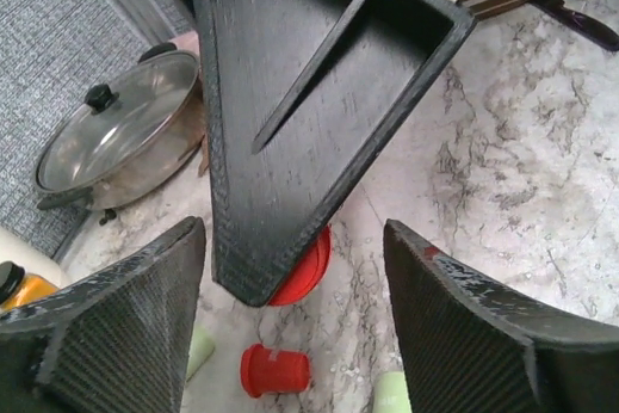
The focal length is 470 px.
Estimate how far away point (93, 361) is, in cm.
7.1
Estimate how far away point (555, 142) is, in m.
0.373
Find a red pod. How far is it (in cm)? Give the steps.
Location: (267, 370)
Opposite edges: (241, 371), (309, 371)
Span in pixels = 309 - 241 = 68 px
True span ≈ 4.7 cm
Distance = focal length · true span / span in pixels = 470 · 4.7 / 68 = 32.5 cm
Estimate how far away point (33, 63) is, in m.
0.691
